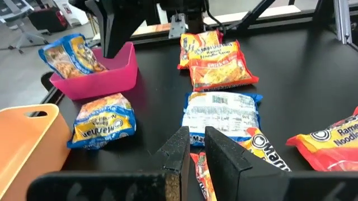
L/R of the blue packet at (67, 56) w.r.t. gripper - left
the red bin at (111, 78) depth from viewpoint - 40.4 cm
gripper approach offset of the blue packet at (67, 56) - 33.9 cm
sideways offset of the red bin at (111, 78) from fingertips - 16.4 cm left
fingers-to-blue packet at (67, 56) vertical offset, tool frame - 1.3 cm up
